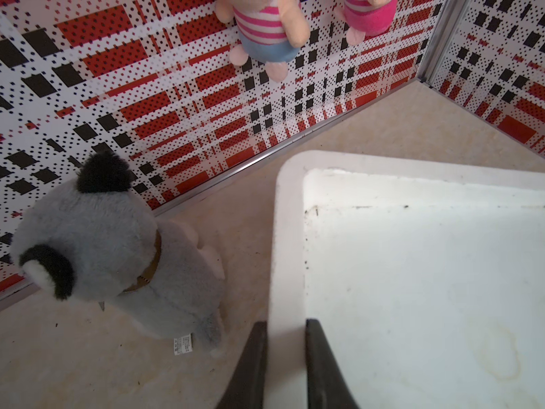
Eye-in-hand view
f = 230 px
Could you tell me how far apart pixel 151,346 and pixel 417,340 really are, in cm? Round it. -> around 37 cm
Hey, which is nearer the camera, pixel 476,129 or pixel 45,339? -> pixel 45,339
distance camera pixel 417,340
[cm] Round it. -> around 11 cm
Camera distance of pixel 263,376, in cm? Round it. -> around 7 cm
Estimate how far from the lens pixel 151,346 is. [cm] Round it. -> around 35 cm
Pixel 404,279 — depth, in cm? Round it. -> around 13 cm
I'm wondering how far pixel 404,279 is from pixel 45,339. [cm] Round it. -> around 51 cm
Find the depth of pixel 257,157. [cm] Round it. -> around 53 cm
